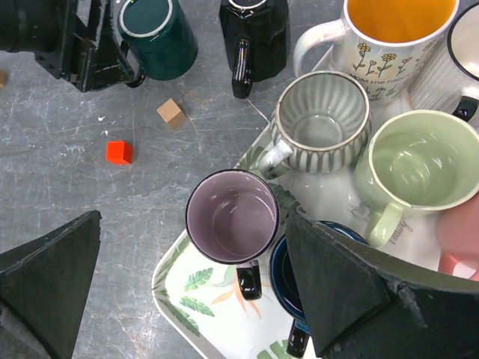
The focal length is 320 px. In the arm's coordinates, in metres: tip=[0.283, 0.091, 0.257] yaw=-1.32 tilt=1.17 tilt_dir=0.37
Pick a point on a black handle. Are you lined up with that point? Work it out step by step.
Black handle: pixel (242, 82)
Spot straight below the gripper: (244, 246)
Offset right in the picture ~ 0.006 m
Offset up in the picture ~ 0.185 m
Picture right, in the arm's axes = (cos(yaw), sin(yaw)) = (cos(-1.32), sin(-1.32)) = (0.248, -0.969)
Picture up, in the arm's axes = (-sin(yaw), cos(yaw)) = (0.969, 0.248)
Move = offset right * picture right + offset up * picture up = 0.006 * (0.248, -0.969) + 0.185 * (0.969, 0.248) = (0.181, 0.040) m
Goal = tip + move = (0.283, 0.091) + (0.181, 0.040) = (0.464, 0.131) m
Length of the move = sqrt(0.181**2 + 0.040**2) = 0.185 m
Lined up (within 0.02 m)? 0.185 >= 0.02, so no
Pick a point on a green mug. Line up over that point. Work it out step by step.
Green mug: pixel (154, 29)
Spot straight below the gripper: (244, 246)
Offset right in the picture ~ -0.090 m
Offset up in the picture ~ 0.248 m
Picture right, in the arm's axes = (cos(yaw), sin(yaw)) = (cos(-1.32), sin(-1.32)) = (0.248, -0.969)
Picture up, in the arm's axes = (-sin(yaw), cos(yaw)) = (0.969, 0.248)
Move = offset right * picture right + offset up * picture up = -0.090 * (0.248, -0.969) + 0.248 * (0.969, 0.248) = (0.218, 0.149) m
Goal = tip + move = (0.283, 0.091) + (0.218, 0.149) = (0.501, 0.240) m
Length of the move = sqrt(0.218**2 + 0.149**2) = 0.264 m
Lined up already (within 0.02 m)? 0.264 >= 0.02, so no
